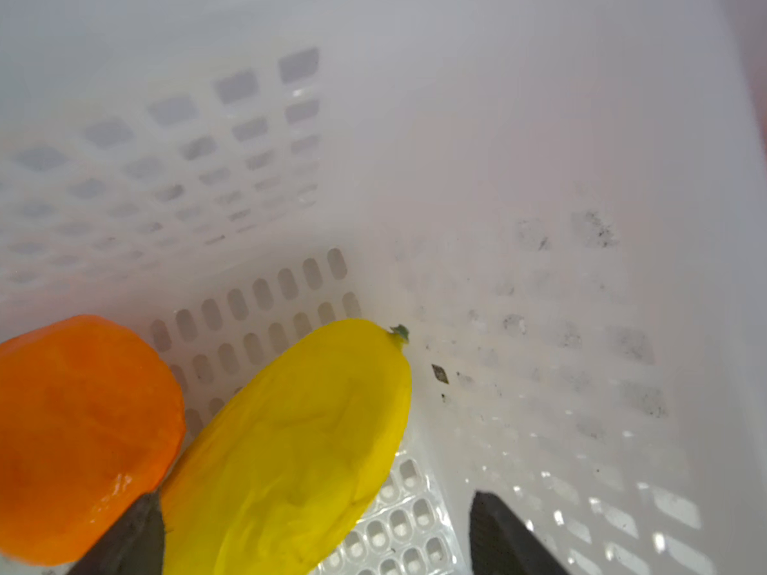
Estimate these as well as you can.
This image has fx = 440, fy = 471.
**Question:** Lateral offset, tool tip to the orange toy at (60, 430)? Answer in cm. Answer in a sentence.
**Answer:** The side offset from the fingertips to the orange toy at (60, 430) works out to 6.5cm left.

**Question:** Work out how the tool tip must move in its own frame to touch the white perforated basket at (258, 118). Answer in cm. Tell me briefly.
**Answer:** It's 1.1cm left, 7.5cm up and 2.2cm forward in the gripper's frame.

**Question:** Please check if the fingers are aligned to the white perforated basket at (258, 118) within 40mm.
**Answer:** No

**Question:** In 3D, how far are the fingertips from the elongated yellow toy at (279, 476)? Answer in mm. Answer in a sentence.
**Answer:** The gap from the gripper tips to the elongated yellow toy at (279, 476) is around 18mm.

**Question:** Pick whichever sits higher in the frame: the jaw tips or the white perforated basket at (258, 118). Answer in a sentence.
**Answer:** The white perforated basket at (258, 118) is higher in the frame.

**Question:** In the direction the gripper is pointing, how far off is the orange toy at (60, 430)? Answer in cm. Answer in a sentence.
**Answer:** Only counting the approach direction, the orange toy at (60, 430) is forward of the fingertip plane by 2.1cm.

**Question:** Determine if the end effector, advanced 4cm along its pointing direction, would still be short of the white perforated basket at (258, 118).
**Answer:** No

